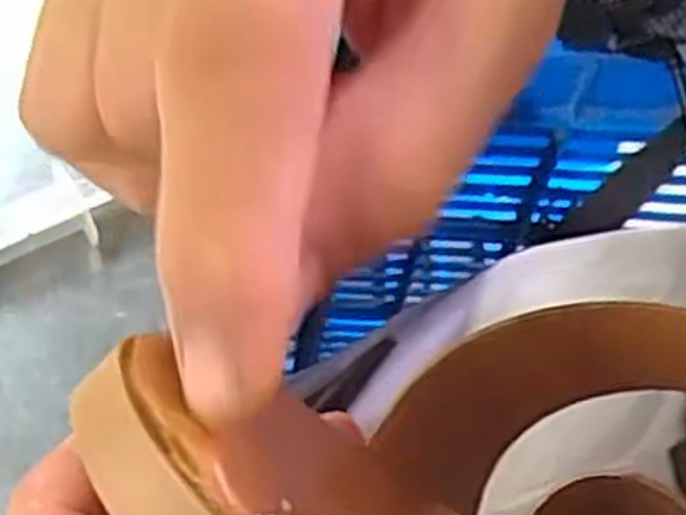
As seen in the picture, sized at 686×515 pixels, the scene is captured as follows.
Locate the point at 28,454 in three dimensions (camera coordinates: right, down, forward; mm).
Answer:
(-94, 59, 308)

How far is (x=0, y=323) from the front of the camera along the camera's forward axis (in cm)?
33.3

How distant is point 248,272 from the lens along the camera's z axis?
0.431 feet

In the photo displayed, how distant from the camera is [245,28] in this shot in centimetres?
12.6

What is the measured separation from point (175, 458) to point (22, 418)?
187mm

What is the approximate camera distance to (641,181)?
1.813 ft

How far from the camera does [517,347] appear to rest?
232 millimetres

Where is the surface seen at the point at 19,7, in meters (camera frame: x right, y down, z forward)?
(-0.127, -0.098, 0.417)

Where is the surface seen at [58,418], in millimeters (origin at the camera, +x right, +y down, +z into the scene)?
(-87, 49, 316)

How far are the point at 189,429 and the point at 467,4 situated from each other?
0.241 ft

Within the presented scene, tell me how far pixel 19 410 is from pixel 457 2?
0.21 metres

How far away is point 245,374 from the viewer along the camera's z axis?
13.7 centimetres

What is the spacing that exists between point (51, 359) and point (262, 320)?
8.21 inches

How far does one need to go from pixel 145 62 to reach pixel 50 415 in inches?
7.67

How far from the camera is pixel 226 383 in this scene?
13.7 cm

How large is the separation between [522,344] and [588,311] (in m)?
0.01

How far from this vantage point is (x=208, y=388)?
0.456 ft

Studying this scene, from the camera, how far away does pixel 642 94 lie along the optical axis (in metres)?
0.60
